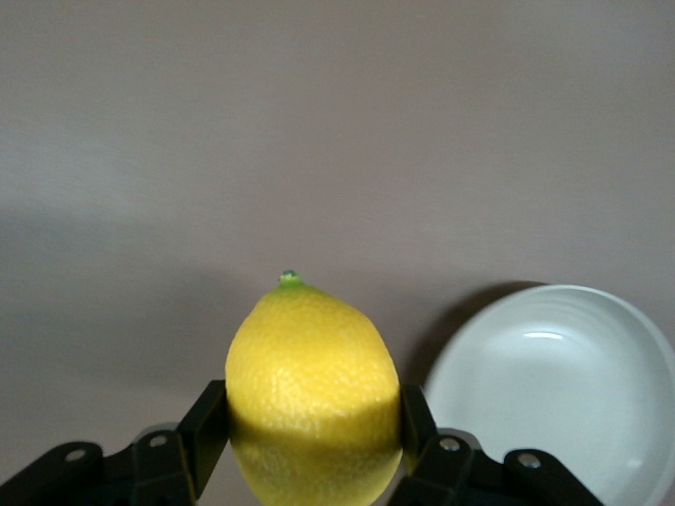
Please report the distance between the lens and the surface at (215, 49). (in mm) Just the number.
254

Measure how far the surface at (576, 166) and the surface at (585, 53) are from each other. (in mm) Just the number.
80

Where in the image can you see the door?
not in the image

